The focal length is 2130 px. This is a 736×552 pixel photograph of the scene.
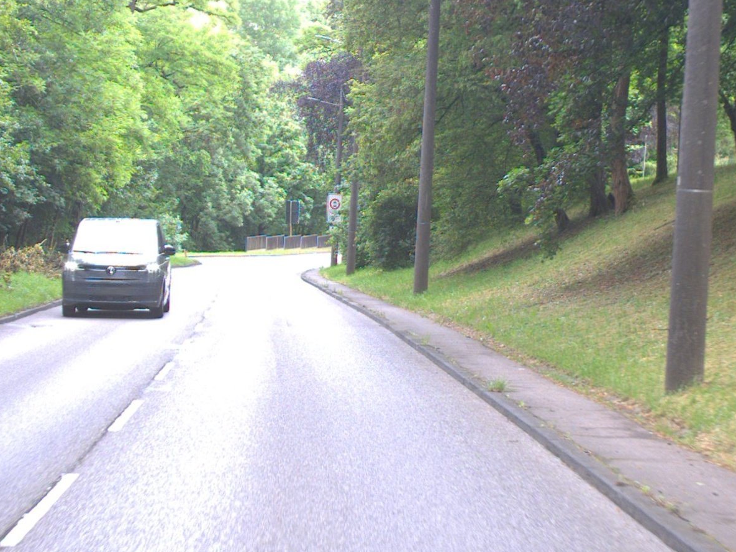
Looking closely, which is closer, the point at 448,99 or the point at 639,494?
the point at 639,494

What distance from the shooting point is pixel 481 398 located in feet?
67.1

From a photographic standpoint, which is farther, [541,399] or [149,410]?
[541,399]

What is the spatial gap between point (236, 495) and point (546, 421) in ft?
17.4

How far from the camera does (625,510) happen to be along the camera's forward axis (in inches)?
482

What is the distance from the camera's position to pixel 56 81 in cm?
5993

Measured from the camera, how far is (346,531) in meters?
11.0

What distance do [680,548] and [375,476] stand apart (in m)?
3.54

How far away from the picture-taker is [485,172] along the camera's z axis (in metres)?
58.5

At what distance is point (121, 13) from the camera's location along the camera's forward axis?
65365 mm

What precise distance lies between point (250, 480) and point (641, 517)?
2.73 m

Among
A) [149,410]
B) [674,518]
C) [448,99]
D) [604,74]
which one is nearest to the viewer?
[674,518]

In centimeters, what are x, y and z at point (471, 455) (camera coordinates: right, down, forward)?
(74, 128, 1532)

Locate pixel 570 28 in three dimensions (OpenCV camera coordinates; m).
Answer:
(3.14, -3.81, 33.01)

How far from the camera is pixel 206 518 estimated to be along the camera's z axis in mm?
11604

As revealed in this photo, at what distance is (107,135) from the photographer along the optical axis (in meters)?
63.6

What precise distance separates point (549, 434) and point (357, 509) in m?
4.93

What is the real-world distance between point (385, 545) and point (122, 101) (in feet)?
169

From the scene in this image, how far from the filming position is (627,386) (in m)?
20.8

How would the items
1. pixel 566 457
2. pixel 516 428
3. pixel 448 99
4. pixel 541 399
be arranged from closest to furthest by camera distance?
pixel 566 457, pixel 516 428, pixel 541 399, pixel 448 99

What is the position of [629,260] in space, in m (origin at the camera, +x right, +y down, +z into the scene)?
(5.08, -0.29, 41.44)

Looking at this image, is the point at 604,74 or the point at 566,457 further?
the point at 604,74

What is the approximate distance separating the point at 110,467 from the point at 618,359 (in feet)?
33.8
